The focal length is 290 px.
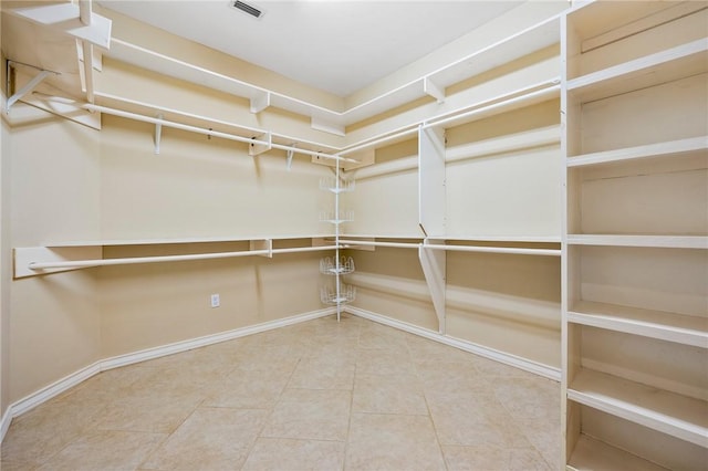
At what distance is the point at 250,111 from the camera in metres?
2.84

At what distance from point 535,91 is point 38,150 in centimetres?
317

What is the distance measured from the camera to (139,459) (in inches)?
51.3

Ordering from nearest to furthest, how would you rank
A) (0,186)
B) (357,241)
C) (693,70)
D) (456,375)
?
(693,70)
(0,186)
(456,375)
(357,241)

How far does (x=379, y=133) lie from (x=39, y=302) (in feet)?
9.94

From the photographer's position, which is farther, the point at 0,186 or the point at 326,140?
the point at 326,140

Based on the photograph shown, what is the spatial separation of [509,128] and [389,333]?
2083 mm

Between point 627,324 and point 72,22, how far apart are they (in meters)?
2.52

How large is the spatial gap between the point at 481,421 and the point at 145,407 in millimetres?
1897

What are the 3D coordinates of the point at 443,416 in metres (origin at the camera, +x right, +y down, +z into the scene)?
(0.49, 1.00, 1.60)

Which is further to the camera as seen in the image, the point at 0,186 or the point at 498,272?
the point at 498,272

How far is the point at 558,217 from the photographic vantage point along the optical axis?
1943 mm

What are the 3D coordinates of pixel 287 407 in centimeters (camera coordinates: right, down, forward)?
(-39, 100, 169)

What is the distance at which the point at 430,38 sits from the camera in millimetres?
2506

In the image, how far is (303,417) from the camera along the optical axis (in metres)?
1.60

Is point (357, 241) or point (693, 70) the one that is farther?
point (357, 241)

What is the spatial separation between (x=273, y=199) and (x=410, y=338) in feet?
6.41

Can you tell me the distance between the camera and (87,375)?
200 centimetres

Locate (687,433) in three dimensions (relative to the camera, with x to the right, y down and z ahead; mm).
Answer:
(1064, 634, 926)

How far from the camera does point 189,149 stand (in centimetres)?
250

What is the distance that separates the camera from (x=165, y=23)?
2299 millimetres

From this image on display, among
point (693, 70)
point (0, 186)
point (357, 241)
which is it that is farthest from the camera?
point (357, 241)

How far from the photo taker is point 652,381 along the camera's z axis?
3.90 ft
